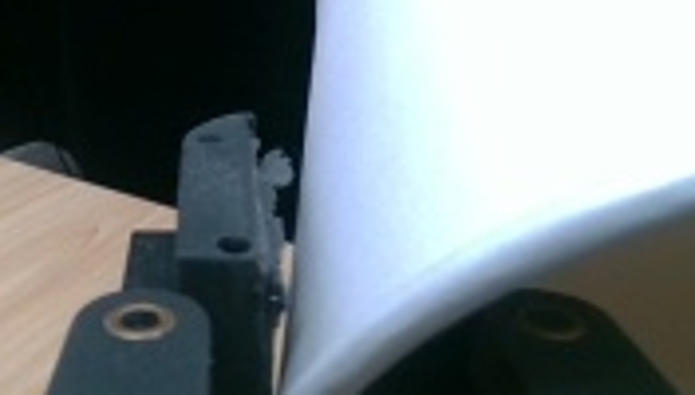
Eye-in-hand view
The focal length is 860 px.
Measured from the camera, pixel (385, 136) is 78 millimeters away.
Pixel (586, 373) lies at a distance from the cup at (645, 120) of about 20 millimeters.
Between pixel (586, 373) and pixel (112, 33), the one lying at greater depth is pixel (112, 33).
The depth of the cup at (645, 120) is 60 millimeters.
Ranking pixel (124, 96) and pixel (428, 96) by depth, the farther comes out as pixel (124, 96).
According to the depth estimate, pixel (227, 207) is 89 millimeters from the camera.
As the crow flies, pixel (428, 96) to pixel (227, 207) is 25 millimeters.
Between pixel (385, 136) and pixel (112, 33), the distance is 1163 millimeters.
